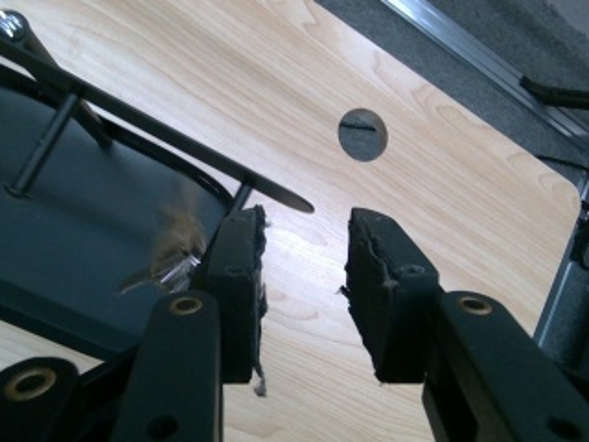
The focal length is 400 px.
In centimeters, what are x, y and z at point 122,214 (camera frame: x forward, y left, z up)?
(30.2, 13.3, 0.5)

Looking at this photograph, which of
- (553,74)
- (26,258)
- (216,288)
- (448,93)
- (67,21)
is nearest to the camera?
(216,288)

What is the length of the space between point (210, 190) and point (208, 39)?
5.13 inches

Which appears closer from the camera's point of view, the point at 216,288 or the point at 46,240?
the point at 216,288

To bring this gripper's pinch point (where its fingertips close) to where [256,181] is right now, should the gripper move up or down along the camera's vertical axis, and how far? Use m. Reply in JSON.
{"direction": "up", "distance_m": 0.020}

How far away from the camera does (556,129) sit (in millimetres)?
1316

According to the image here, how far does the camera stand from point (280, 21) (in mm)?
357

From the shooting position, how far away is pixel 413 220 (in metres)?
0.378

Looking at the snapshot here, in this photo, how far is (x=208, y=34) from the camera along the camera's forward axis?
1.102ft

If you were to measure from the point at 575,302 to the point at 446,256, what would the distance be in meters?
1.202

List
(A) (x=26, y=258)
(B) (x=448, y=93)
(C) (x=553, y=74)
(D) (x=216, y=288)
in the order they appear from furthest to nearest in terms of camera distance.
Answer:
(C) (x=553, y=74) > (B) (x=448, y=93) > (A) (x=26, y=258) > (D) (x=216, y=288)

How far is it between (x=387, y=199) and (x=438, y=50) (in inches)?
40.20

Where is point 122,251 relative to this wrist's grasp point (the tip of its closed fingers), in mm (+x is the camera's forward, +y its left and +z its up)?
(187, 135, -17)

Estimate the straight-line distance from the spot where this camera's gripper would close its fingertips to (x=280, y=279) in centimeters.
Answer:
22.9

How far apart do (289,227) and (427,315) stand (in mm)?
268

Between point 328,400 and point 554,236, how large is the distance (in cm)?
28.9

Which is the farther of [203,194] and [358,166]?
[358,166]

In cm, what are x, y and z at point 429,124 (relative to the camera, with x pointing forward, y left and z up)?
(39.2, -13.0, 9.3)

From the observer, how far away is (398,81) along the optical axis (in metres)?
0.386

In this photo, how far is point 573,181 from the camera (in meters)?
1.320

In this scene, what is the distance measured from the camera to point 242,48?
0.343m

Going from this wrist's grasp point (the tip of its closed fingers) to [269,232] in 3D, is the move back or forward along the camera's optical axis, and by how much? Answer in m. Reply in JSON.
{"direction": "forward", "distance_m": 0.225}

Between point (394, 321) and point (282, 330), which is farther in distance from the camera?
point (282, 330)

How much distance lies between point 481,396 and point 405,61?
4.103ft

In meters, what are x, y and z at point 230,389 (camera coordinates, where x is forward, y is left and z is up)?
(0.318, 0.051, -0.135)

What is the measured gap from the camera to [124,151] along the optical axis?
1.002ft

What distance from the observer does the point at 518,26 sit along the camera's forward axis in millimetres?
1309
